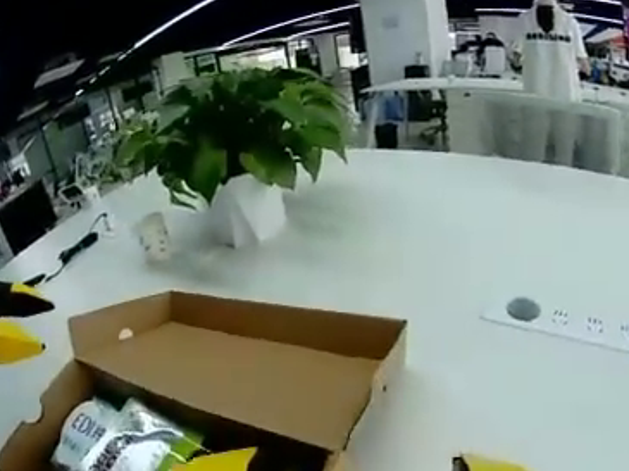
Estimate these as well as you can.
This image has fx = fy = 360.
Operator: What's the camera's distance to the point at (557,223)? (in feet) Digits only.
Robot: 1.6
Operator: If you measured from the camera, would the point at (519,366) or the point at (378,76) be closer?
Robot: point at (519,366)
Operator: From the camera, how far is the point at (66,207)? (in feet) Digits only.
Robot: 13.5
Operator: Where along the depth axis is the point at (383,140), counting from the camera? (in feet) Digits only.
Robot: 13.2
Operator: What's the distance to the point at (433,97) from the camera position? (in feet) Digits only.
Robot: 13.4
